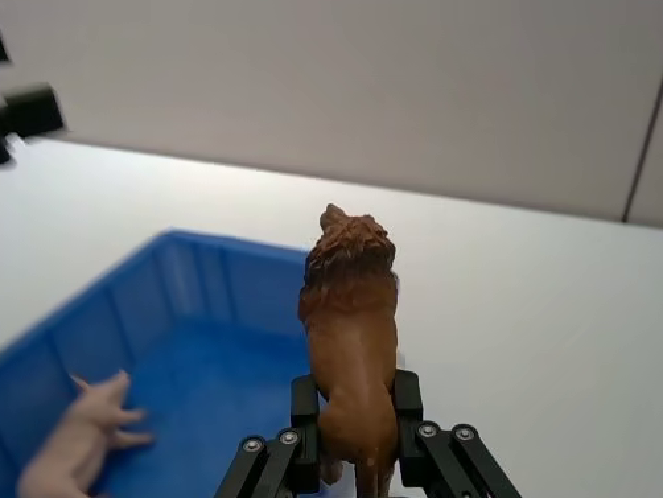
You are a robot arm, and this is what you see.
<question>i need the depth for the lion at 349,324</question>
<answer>Close to 16.3 centimetres.</answer>
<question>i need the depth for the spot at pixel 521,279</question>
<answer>Close to 43.7 centimetres.</answer>
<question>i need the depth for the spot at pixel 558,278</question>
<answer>Close to 43.5 centimetres.</answer>
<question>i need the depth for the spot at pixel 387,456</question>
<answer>Close to 14.7 centimetres.</answer>
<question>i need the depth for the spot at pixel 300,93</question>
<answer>Close to 58.5 centimetres.</answer>
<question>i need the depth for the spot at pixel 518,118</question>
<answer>Close to 50.8 centimetres.</answer>
